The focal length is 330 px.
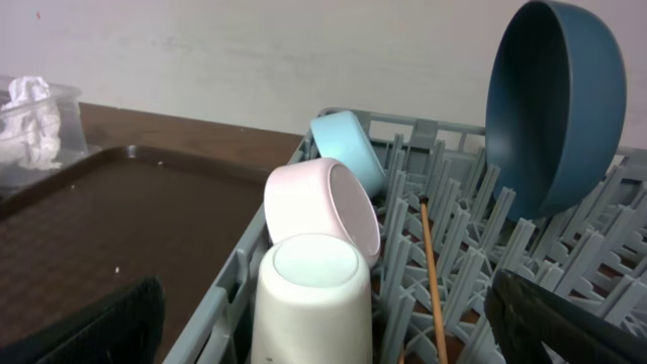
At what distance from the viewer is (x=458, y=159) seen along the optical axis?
0.467 metres

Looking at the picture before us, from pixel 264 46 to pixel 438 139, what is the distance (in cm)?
33.2

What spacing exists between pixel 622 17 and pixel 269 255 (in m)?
0.593

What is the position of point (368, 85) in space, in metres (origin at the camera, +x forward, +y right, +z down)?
(0.564, 0.083, -0.163)

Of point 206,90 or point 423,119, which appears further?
point 206,90

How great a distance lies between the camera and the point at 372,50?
536mm

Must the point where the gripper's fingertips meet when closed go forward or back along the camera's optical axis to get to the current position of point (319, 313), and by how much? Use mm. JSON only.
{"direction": "forward", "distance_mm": 51}

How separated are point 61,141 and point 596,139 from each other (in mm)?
598

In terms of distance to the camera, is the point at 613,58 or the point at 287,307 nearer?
the point at 287,307

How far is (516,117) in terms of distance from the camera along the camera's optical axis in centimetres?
37.3

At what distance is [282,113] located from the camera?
24.39 inches

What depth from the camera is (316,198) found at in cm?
24.1

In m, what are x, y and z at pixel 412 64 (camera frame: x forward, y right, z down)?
(0.534, 0.151, -0.189)

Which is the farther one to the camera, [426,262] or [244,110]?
[244,110]

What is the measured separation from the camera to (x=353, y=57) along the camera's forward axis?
54.7 centimetres

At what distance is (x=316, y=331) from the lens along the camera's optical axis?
0.146m

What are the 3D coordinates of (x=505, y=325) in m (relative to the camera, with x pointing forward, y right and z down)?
(0.086, 0.049, 0.038)

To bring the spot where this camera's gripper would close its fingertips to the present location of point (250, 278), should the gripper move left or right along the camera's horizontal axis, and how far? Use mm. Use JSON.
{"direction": "left", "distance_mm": 48}

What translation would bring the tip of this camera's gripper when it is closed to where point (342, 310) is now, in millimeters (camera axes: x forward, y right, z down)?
(54, 10, 24)

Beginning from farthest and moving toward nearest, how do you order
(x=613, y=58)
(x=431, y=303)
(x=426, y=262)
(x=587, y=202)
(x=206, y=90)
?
(x=206, y=90) → (x=587, y=202) → (x=426, y=262) → (x=431, y=303) → (x=613, y=58)

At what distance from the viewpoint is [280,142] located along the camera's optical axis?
0.598 meters

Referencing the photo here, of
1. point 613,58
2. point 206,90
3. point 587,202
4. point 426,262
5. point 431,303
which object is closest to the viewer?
point 613,58

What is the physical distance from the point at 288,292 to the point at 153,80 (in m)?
0.633

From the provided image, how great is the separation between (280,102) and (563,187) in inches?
18.61

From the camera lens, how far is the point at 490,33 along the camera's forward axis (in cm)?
49.3

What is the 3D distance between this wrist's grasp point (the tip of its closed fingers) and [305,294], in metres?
0.056

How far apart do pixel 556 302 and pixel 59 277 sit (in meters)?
0.375
